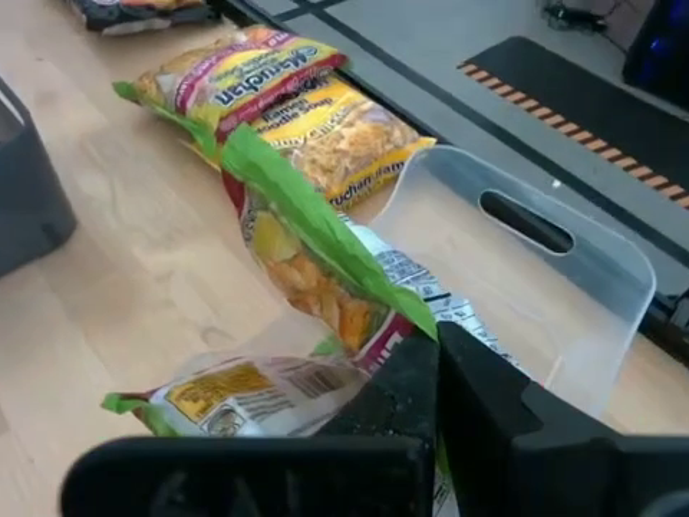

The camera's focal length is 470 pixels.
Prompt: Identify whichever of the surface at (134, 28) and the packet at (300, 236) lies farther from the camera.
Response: The surface at (134, 28)

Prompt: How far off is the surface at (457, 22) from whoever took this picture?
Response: 221.7 cm

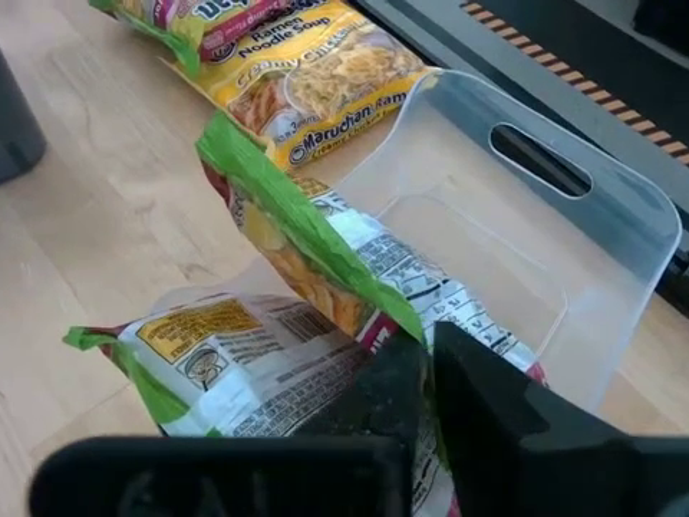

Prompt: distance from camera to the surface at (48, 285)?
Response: 24.2 cm

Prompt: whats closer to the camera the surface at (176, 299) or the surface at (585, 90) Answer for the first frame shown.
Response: The surface at (176, 299)

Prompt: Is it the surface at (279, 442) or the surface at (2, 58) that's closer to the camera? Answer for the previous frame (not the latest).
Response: The surface at (279, 442)

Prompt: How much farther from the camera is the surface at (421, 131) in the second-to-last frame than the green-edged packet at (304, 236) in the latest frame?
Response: 23.9 cm

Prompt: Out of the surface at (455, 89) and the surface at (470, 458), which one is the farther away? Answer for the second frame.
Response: The surface at (455, 89)

